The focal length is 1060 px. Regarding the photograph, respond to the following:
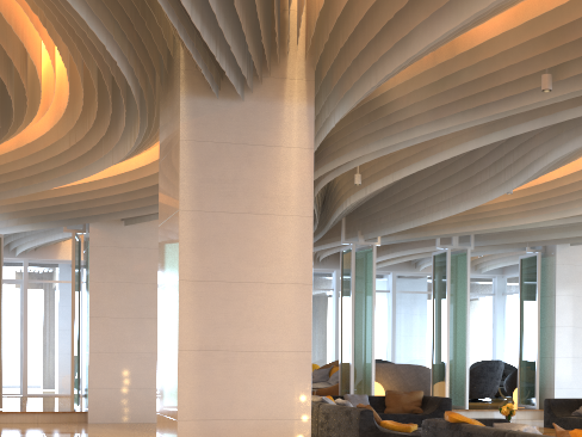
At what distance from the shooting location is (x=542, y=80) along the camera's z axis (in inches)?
366

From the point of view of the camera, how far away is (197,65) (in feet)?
30.4

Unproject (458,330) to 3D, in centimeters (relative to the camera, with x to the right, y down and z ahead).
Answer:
(338, 224, 2121)

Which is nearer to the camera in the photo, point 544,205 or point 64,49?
point 64,49

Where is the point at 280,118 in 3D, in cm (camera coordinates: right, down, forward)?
(-9, -90, 992)

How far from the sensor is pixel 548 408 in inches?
650

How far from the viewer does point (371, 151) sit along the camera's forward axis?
12.0 meters

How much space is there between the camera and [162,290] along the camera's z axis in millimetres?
10354

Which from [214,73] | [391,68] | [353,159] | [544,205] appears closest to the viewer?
[391,68]

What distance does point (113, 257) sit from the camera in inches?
743

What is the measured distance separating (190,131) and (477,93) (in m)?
2.74

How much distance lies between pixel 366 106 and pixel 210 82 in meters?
2.85

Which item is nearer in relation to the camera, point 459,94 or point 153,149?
point 459,94

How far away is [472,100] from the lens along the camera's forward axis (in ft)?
33.7

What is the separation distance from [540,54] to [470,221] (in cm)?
988

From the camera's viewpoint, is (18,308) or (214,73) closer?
(214,73)

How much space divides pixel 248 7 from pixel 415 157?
191 inches

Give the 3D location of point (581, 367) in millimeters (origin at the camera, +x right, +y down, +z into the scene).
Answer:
(5880, 2983, 21120)

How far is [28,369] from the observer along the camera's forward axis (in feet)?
84.1

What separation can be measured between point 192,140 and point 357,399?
8178mm

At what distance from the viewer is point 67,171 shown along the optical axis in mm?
14202

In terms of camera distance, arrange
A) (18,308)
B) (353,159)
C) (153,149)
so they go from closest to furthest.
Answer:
(353,159), (153,149), (18,308)

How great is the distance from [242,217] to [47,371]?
17.4 meters
